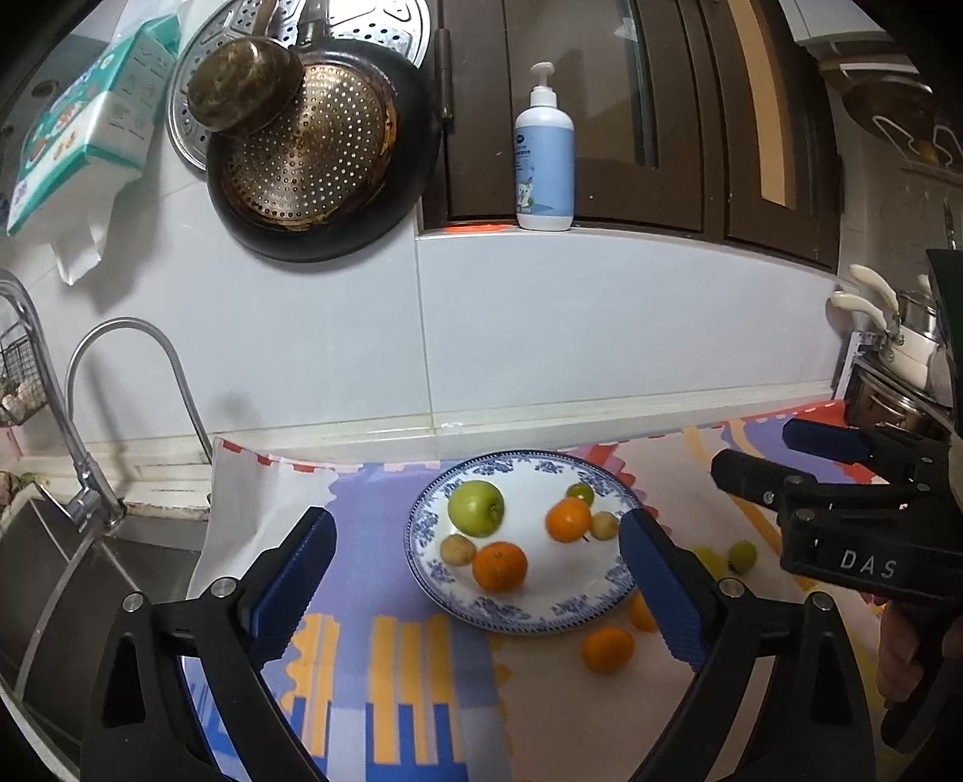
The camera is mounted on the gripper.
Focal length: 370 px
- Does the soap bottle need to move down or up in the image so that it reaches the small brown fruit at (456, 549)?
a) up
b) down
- b
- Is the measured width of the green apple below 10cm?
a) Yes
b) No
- a
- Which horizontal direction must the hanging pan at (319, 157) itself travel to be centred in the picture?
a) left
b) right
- b
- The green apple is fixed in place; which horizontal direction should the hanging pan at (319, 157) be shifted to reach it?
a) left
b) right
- b
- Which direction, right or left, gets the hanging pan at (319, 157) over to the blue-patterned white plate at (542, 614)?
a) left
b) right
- b
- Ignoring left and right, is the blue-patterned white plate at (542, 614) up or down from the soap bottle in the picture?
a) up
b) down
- b
